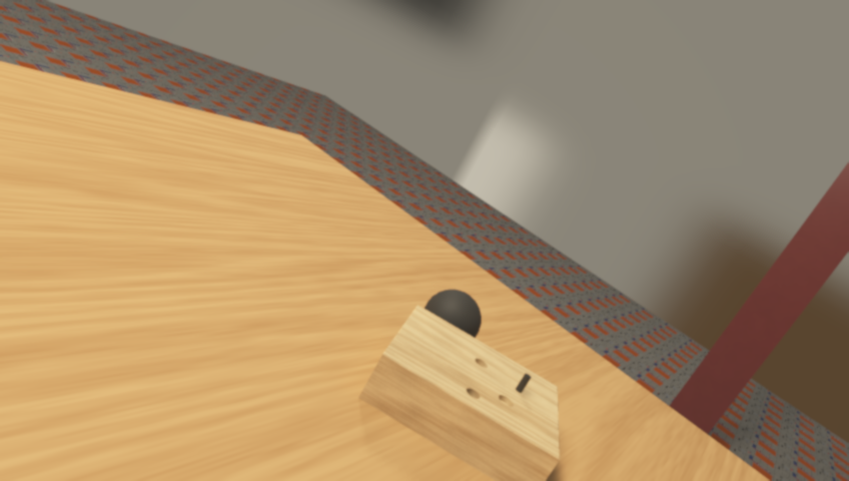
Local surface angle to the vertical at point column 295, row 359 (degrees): 90 degrees
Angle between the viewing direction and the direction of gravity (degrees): 75 degrees
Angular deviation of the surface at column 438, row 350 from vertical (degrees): 90 degrees
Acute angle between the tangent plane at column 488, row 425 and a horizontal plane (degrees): 89 degrees
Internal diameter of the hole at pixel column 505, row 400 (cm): 1 centimetre
